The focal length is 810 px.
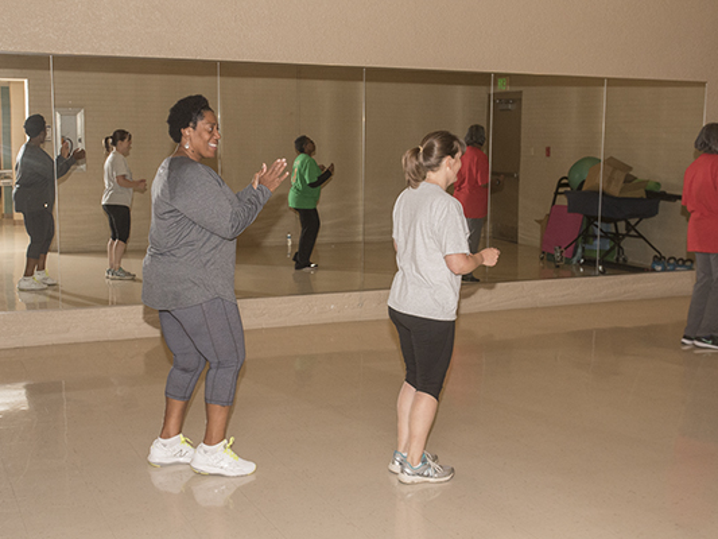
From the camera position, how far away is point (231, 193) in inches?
137

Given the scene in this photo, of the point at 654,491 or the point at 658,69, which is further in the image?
the point at 658,69

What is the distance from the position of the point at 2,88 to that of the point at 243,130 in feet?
6.20

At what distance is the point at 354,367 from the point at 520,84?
354 cm

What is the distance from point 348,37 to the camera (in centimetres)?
691

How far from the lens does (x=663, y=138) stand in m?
8.68

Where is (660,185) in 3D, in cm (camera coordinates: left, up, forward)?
(-335, 94, 896)

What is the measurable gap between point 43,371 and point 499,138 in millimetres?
4699

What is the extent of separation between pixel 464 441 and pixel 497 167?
14.1 ft

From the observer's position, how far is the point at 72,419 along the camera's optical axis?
460 cm

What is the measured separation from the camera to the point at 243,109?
689 centimetres

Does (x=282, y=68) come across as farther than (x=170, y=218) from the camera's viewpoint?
Yes

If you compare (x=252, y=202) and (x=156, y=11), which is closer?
(x=252, y=202)

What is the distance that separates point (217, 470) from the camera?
3766 mm

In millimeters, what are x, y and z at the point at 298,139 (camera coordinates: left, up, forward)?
(550, 1181, 7343)

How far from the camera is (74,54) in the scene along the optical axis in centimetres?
616

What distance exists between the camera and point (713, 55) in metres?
8.45

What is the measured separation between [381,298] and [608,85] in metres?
3.26

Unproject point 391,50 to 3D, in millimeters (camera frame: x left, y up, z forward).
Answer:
(-283, 1917, 7077)

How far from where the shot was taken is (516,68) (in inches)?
300

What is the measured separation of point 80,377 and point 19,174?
1857 millimetres

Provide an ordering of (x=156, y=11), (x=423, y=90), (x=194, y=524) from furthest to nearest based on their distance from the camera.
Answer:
(x=423, y=90) → (x=156, y=11) → (x=194, y=524)

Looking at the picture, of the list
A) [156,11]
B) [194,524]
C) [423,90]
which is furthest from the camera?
[423,90]
